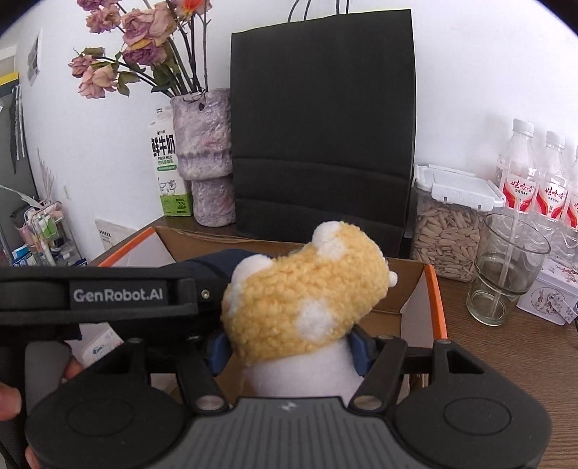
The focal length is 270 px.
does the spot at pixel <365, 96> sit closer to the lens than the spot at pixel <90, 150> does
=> yes
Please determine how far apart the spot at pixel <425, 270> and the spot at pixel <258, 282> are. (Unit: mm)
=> 182 mm
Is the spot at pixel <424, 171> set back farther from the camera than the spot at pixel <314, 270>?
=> yes
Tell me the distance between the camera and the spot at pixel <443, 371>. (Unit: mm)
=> 65 mm
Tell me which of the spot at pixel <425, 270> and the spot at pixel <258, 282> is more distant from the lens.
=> the spot at pixel <425, 270>
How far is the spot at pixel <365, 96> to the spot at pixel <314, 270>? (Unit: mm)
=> 244 mm
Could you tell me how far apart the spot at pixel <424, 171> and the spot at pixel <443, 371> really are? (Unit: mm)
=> 318 mm
